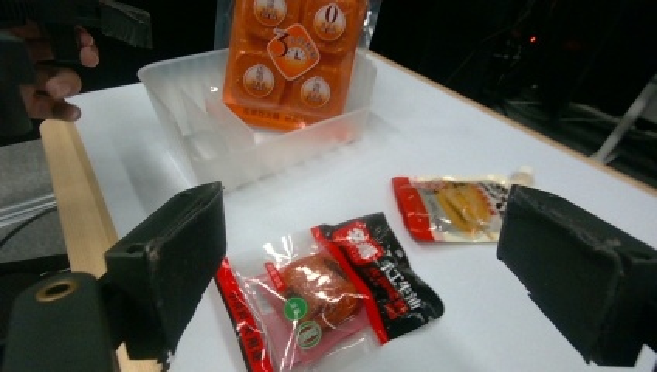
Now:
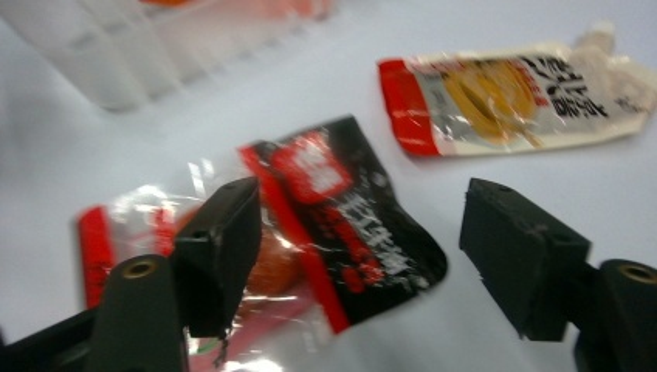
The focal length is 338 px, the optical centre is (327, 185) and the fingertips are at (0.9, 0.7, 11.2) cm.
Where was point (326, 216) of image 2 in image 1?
[372, 273]
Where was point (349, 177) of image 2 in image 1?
[382, 250]
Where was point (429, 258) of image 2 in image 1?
[433, 301]
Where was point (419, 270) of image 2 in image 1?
[427, 308]
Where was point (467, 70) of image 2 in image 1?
[448, 189]
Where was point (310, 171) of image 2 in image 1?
[358, 245]
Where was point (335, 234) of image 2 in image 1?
[379, 284]
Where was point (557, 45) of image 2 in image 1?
[501, 177]
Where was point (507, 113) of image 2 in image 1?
[474, 218]
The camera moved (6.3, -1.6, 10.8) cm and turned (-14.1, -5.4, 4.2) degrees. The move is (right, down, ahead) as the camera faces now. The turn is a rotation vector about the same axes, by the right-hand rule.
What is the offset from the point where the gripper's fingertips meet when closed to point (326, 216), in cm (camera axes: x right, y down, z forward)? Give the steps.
Match in image 1: (372, 273)
Lens distortion: small
Without the rotation = (372, 273) rotated by (14.1, 5.4, -4.2) degrees = (406, 184)
Parallax in x = 406 - 326 = 80 px
Pixels from centre = 406 - 327 = 79 px
Depth = (focal length · move right - pixels from centre · move ahead) / parallax = (338 · 6.3 - 79 · 10.8) / 80 = (2129.4 - 853.2) / 80 = 1276.2 / 80 = 16.0 cm
Right of the camera = (x - centre x) · depth / focal length = (326 - 327) · 16.0 / 338 = 0.0 cm
Down from the camera = (y - centre y) · depth / focal length = (216 - 185) · 16.0 / 338 = 1.5 cm
From the fingertips = (right, down, depth) - fingertips = (0.0, 1.5, 16.0) - (0.9, 0.7, 11.2) = (-0.9, 0.8, 4.8) cm
Is that point where the fingertips would close? no
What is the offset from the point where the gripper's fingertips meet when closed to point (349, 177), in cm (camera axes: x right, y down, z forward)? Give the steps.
Match in image 1: (382, 250)
Lens distortion: small
Without the rotation = (382, 250) rotated by (14.1, 5.4, -4.2) degrees = (416, 161)
Parallax in x = 416 - 349 = 67 px
Pixels from centre = 416 - 327 = 89 px
Depth = (focal length · move right - pixels from centre · move ahead) / parallax = (338 · 6.3 - 89 · 10.8) / 67 = (2129.4 - 961.2) / 67 = 1168.2 / 67 = 17.4 cm
Right of the camera = (x - centre x) · depth / focal length = (349 - 327) · 17.4 / 338 = 1.1 cm
Down from the camera = (y - centre y) · depth / focal length = (177 - 185) · 17.4 / 338 = -0.4 cm
From the fingertips = (right, down, depth) - fingertips = (1.1, -0.4, 17.4) - (0.9, 0.7, 11.2) = (0.2, -1.1, 6.2) cm
Is that point where the fingertips would close? no
